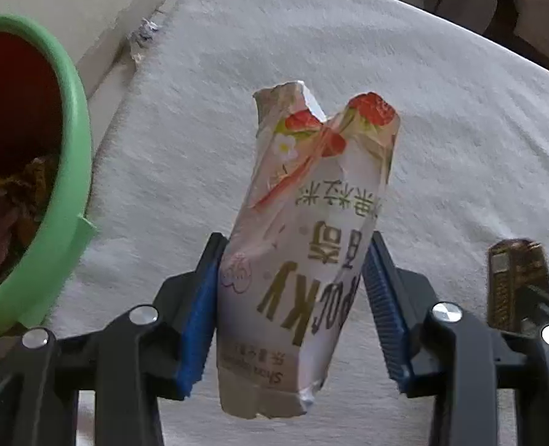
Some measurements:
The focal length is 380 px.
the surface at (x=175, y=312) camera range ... 8.5 cm
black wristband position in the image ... not visible
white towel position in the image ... (x=454, y=143)
